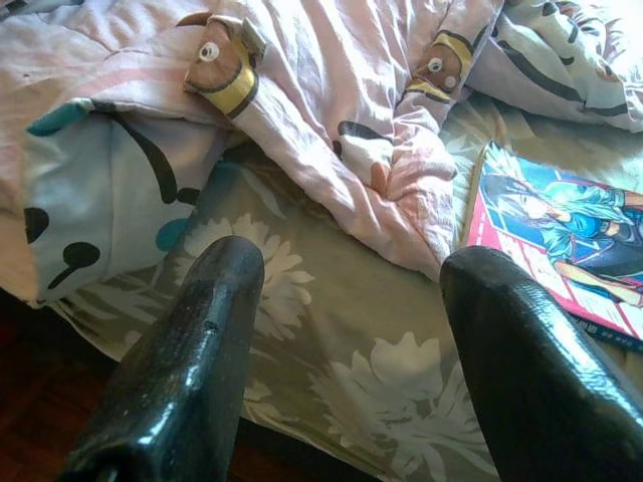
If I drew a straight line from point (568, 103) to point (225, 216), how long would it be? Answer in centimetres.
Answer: 34.5 centimetres
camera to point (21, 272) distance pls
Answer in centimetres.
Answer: 28.2 centimetres
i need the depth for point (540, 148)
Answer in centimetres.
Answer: 39.5 centimetres
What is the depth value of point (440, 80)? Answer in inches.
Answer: 14.5 inches
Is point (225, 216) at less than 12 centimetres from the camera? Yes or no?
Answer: no
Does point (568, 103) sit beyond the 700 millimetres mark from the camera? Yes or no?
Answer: no
